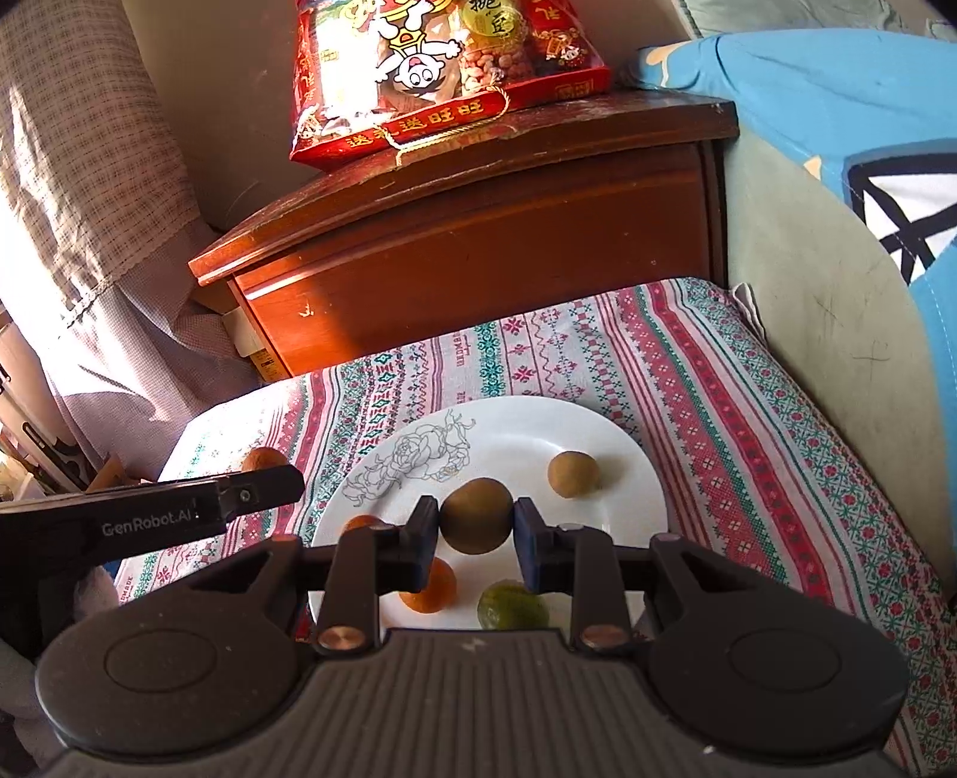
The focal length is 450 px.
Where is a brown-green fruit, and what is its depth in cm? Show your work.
Location: (477, 522)
Edges: (477, 478), (477, 555)
Apparent size = 555 - 478 = 77 px
Actual size ~ 2.4 cm
Distance = focal length * actual size / apparent size = 450 * 2.4 / 77 = 14.0 cm
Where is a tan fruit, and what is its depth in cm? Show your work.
Location: (573, 474)
Edges: (547, 474), (600, 474)
Apparent size = 600 - 547 = 53 px
Actual size ~ 2.8 cm
Distance = focal length * actual size / apparent size = 450 * 2.8 / 53 = 23.8 cm
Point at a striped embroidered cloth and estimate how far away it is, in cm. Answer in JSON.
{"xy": [718, 383], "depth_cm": 26.4}
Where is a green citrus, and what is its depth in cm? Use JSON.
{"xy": [512, 605], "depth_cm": 17.5}
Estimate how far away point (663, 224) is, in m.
0.320
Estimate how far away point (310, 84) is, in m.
0.435
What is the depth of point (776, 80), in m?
0.163
